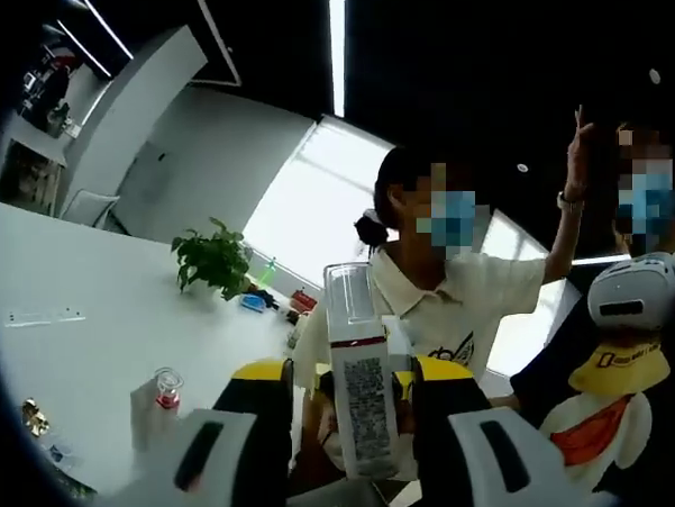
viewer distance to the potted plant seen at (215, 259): 85.6 cm
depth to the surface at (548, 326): 231.1 cm
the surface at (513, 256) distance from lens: 244.1 cm
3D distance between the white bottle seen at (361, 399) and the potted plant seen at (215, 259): 90.8 cm
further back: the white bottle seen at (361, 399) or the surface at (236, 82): The surface at (236, 82)
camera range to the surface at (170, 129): 254.3 cm
